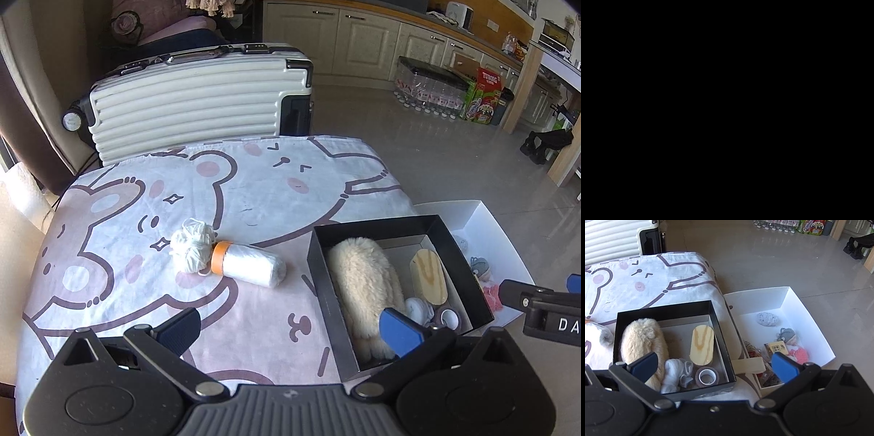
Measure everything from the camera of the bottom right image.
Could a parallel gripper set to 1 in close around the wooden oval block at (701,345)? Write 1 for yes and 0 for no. 0
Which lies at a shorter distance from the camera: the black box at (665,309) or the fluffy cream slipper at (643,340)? the fluffy cream slipper
